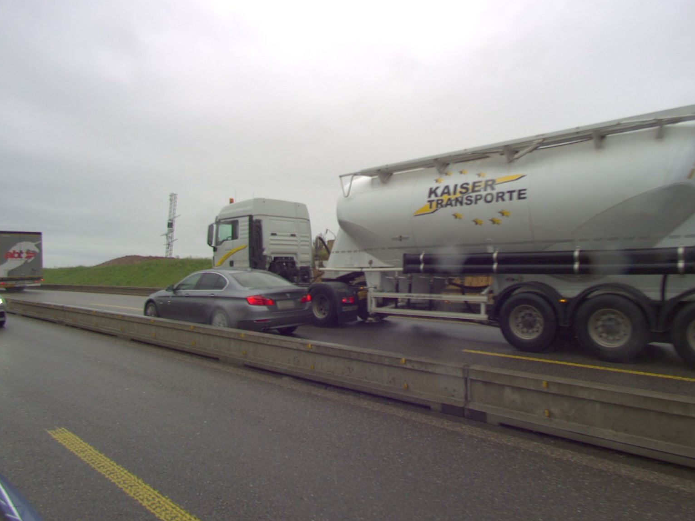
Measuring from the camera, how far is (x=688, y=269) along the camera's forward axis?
6.40 meters

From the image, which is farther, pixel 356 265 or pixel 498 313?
pixel 356 265

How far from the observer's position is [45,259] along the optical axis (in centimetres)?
3135

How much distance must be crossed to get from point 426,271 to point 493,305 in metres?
1.68

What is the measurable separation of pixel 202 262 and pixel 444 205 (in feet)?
112

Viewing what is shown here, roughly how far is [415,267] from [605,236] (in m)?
3.84

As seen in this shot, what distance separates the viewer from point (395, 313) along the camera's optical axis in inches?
397

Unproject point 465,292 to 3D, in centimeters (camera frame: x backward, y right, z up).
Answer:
(-927, 245, -64)

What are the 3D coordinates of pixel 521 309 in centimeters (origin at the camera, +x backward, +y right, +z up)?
(-1035, 400, -109)

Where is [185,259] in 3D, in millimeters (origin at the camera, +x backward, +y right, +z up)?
(-42473, -14952, 42)

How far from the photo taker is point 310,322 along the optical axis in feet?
24.2

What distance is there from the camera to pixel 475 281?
8998mm

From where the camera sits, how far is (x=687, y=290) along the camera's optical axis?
250 inches

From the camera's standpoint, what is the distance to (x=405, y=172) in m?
10.2

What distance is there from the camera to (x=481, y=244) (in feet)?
28.2

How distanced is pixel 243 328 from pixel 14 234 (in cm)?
2926

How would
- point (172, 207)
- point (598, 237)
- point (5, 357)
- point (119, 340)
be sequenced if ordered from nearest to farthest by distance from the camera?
point (598, 237) < point (5, 357) < point (119, 340) < point (172, 207)

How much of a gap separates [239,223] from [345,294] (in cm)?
665

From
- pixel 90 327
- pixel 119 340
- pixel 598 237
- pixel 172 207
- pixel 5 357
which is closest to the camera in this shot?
pixel 598 237

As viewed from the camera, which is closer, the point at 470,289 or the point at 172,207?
the point at 470,289

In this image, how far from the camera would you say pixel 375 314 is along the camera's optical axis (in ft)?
27.0

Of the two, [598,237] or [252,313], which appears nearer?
[598,237]

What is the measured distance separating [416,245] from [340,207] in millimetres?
4763
